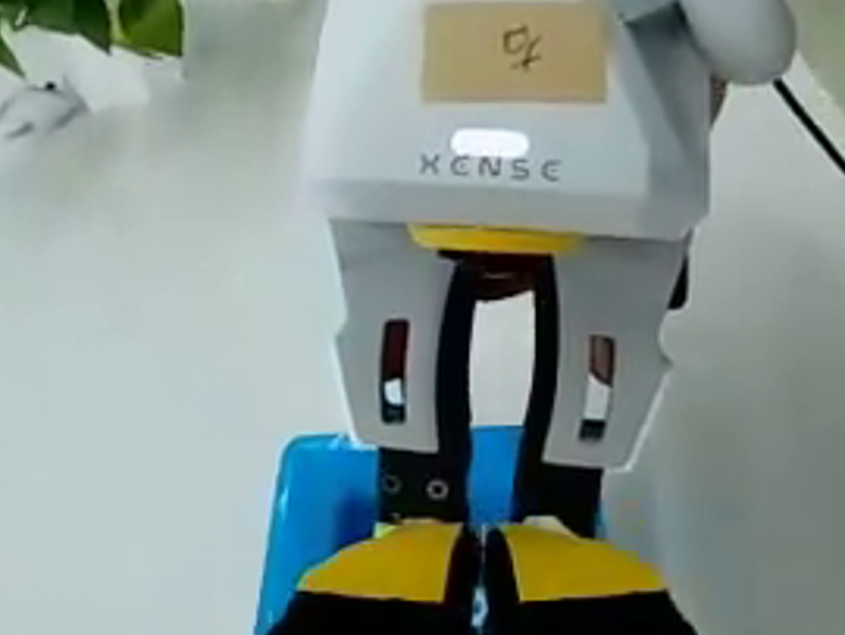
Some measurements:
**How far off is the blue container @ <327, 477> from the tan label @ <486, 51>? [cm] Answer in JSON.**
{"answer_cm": 22.0}

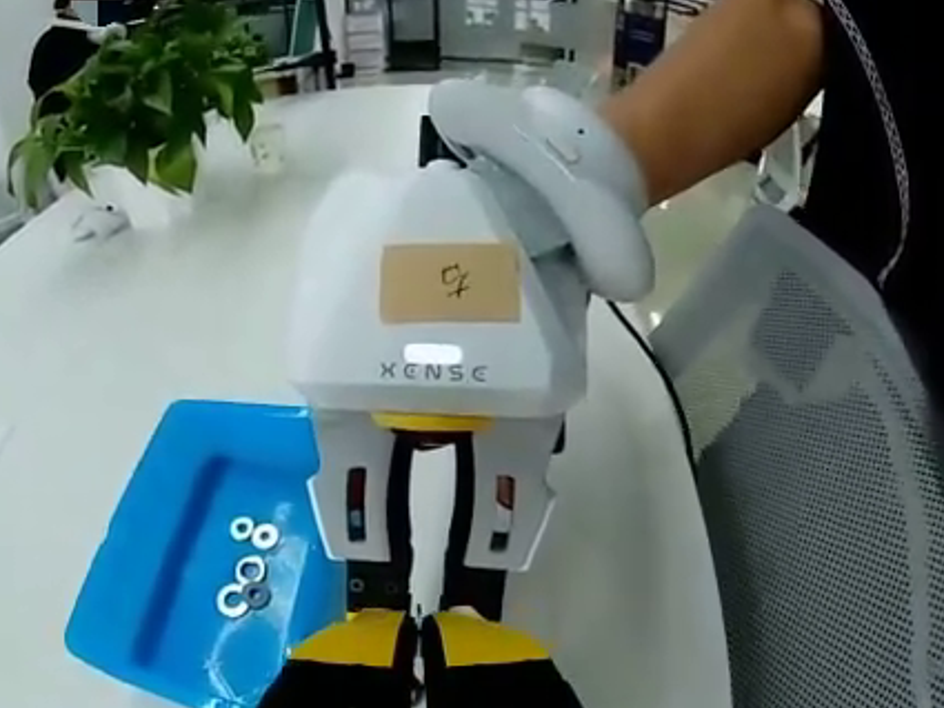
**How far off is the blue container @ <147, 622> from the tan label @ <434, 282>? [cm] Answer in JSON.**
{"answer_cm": 24.7}

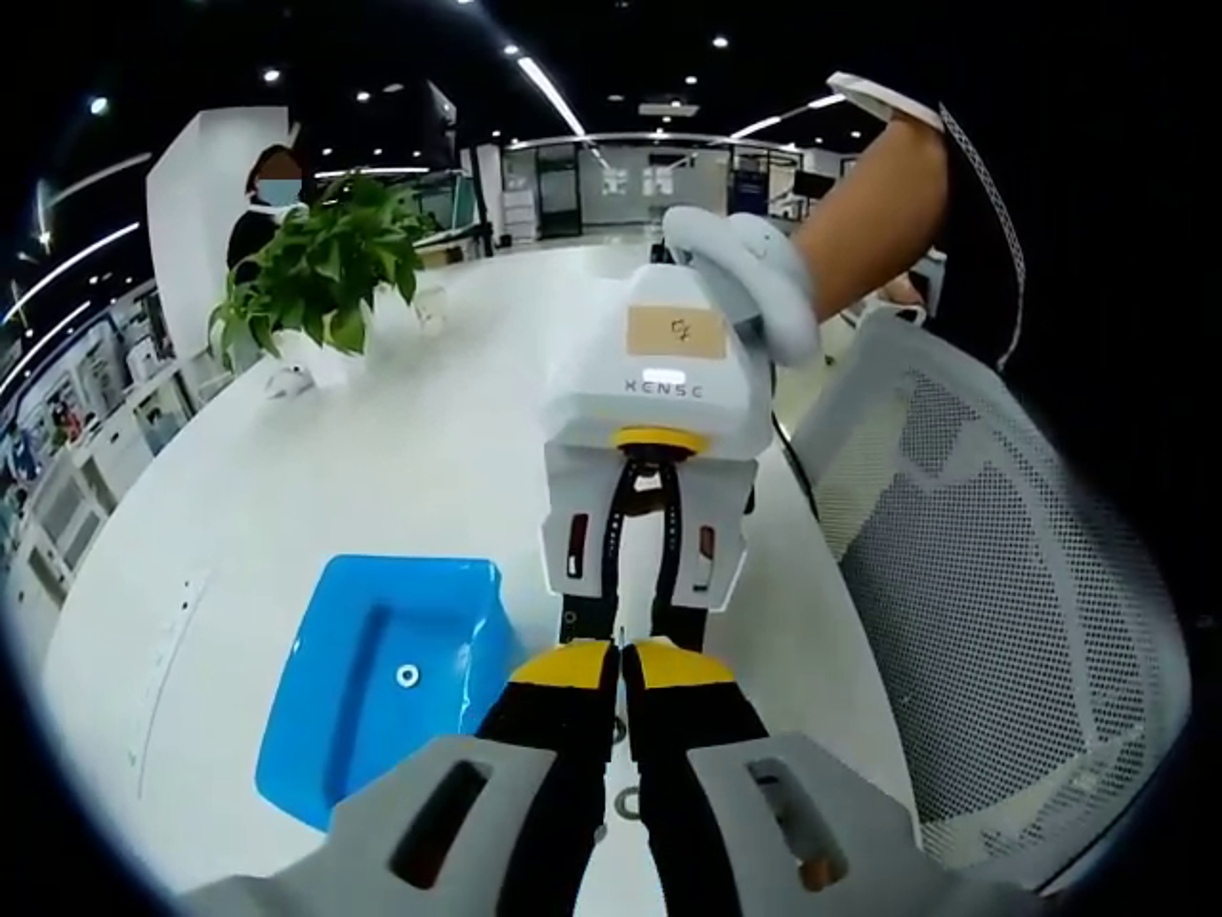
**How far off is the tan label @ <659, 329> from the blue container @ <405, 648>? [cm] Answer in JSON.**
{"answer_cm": 23.9}

